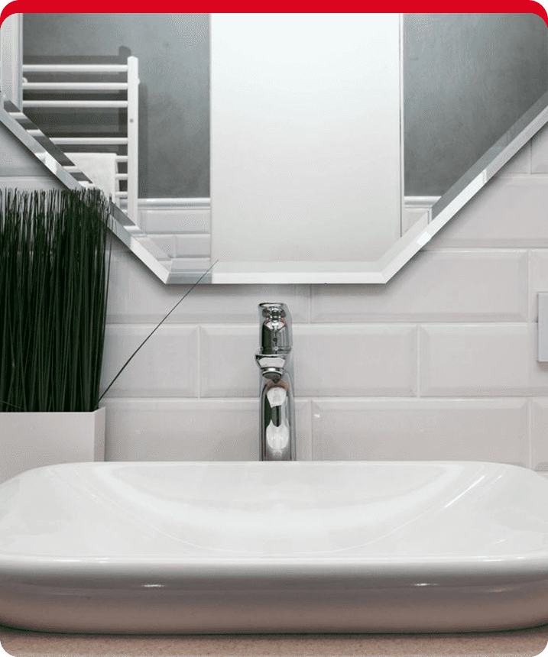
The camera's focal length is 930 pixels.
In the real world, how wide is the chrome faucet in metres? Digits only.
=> 0.04
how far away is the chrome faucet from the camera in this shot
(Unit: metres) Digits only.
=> 1.16
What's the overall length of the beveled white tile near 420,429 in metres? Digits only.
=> 0.30
